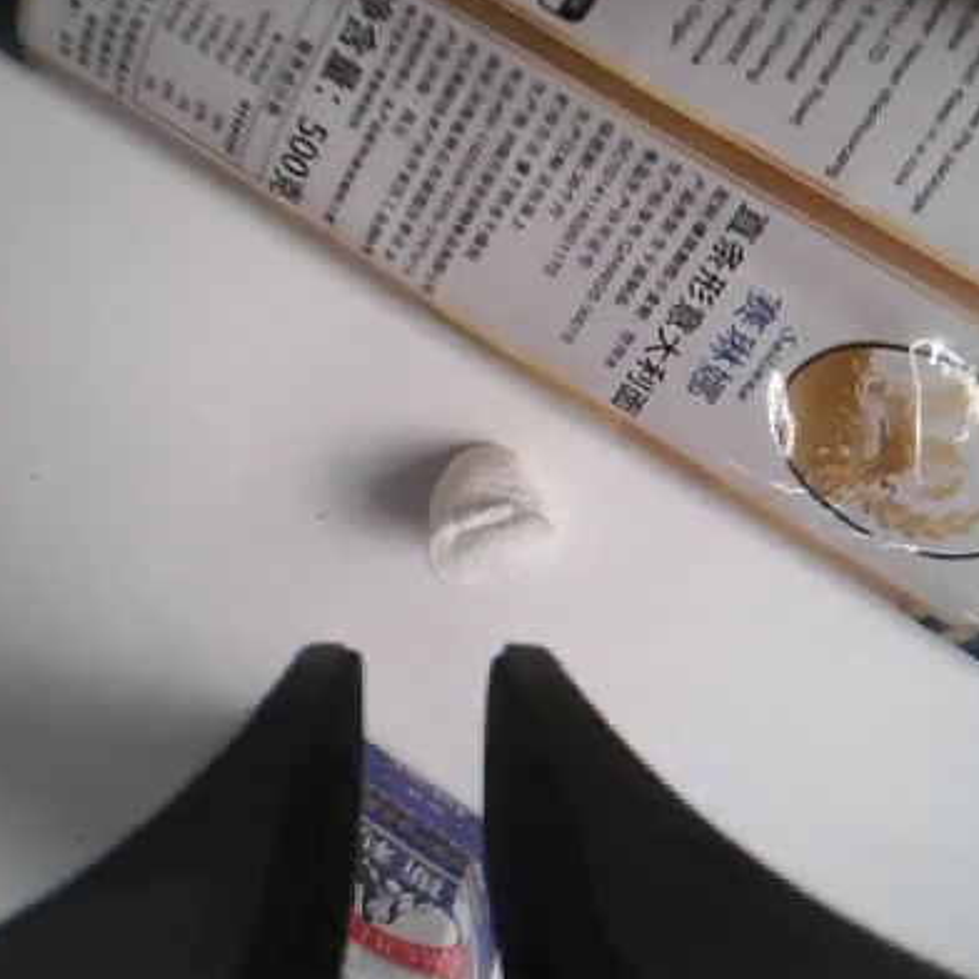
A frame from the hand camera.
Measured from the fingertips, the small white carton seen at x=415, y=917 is 8.0 centimeters away.
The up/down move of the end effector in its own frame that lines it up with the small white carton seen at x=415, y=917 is 6.0 centimeters down.
